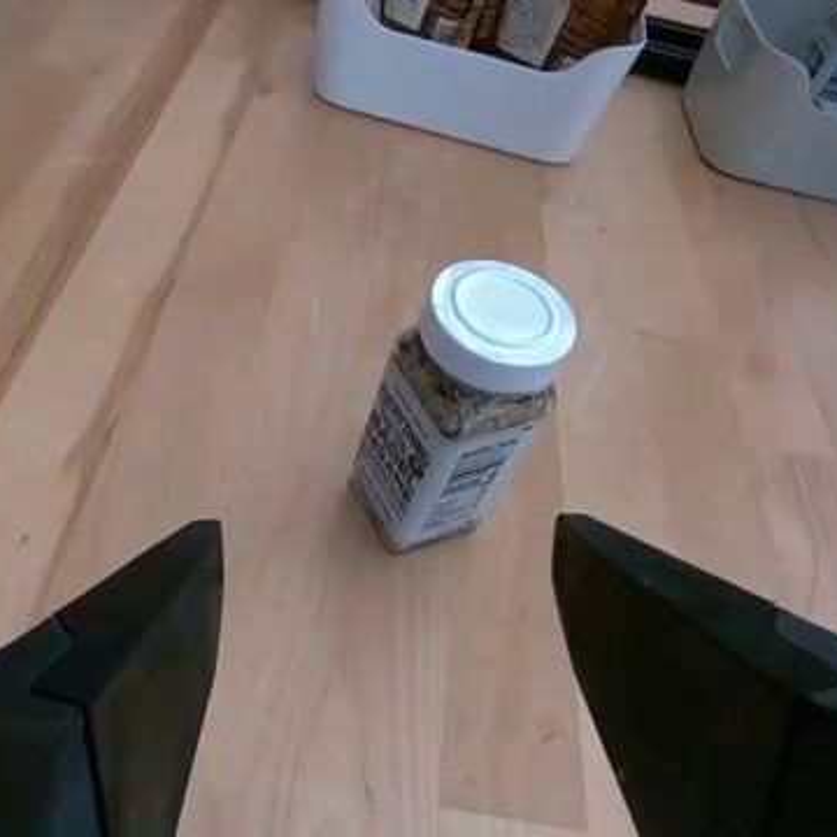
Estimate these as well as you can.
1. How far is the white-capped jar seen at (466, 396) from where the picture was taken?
Estimated at 0.224m.
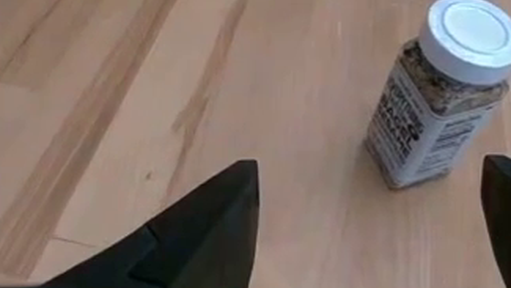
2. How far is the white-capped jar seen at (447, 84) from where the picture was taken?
Estimated at 0.227m.
